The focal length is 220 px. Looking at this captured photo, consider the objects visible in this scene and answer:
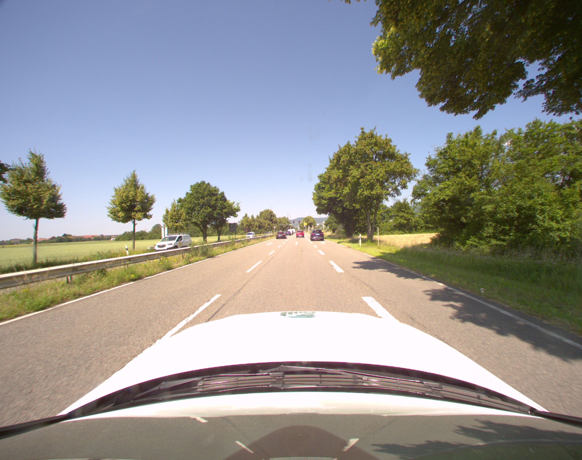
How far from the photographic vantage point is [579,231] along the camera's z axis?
432 inches

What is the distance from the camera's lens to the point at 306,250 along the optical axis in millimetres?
16762

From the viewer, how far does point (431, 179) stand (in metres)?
20.5

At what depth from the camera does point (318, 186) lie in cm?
3355

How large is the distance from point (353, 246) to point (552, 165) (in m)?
14.2

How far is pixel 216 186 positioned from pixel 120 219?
25314 mm

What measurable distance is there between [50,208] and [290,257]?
2170 centimetres

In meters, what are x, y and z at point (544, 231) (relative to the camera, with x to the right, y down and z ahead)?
(14.07, 0.13, 12.31)

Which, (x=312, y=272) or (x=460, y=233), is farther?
(x=460, y=233)

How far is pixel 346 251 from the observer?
15.5m

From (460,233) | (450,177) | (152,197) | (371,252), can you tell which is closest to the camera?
(371,252)

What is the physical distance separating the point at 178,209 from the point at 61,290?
37.1m

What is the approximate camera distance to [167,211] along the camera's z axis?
124 ft

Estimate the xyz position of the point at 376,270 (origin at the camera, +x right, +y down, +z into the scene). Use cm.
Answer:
(295, 150, 788)

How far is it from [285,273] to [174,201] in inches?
1482

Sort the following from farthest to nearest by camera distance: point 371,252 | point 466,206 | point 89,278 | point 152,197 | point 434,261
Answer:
point 152,197 > point 466,206 > point 371,252 > point 434,261 > point 89,278

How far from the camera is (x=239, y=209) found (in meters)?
54.6

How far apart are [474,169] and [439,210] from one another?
6.42 meters

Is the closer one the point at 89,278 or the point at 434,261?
the point at 89,278

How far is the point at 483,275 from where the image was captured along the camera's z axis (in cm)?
653

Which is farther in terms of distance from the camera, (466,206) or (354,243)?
(354,243)

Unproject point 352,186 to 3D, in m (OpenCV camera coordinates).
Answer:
(5.14, -3.70, 19.34)

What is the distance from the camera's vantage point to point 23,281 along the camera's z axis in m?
4.99
